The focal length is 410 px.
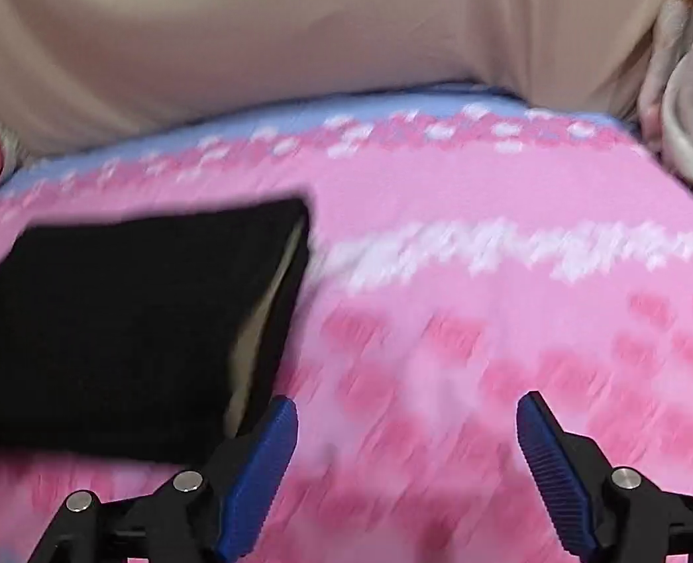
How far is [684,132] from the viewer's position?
0.343 meters

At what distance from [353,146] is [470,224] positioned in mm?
202

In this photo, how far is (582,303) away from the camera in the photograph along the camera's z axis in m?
0.222

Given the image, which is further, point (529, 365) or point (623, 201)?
point (623, 201)

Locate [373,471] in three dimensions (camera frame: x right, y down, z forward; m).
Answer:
(0.010, 0.081, 0.160)

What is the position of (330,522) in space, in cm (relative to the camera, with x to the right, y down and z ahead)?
(-0.9, 9.7, 14.5)

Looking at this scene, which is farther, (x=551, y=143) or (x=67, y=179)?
(x=67, y=179)

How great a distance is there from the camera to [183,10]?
429 millimetres

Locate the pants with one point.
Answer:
(114,324)

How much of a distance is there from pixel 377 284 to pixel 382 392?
83 mm

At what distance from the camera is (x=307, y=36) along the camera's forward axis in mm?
500

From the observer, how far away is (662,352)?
0.181 meters

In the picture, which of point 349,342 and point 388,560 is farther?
point 349,342

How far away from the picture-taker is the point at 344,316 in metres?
0.234

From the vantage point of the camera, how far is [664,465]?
5.11 inches

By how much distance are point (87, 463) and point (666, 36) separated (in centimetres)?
72.4

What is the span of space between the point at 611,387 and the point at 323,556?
0.160 metres

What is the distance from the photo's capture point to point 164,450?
0.160 meters
